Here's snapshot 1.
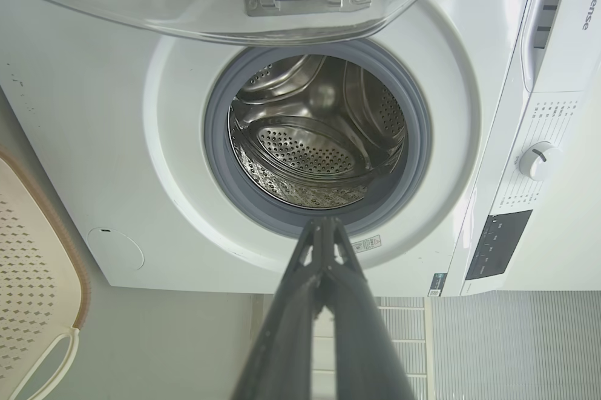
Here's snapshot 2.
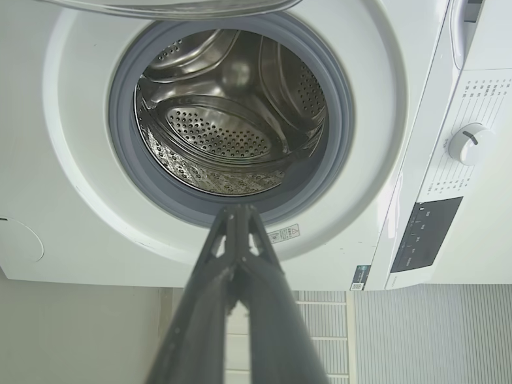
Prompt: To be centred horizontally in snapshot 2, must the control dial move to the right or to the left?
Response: left

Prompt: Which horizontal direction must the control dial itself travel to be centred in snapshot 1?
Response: left

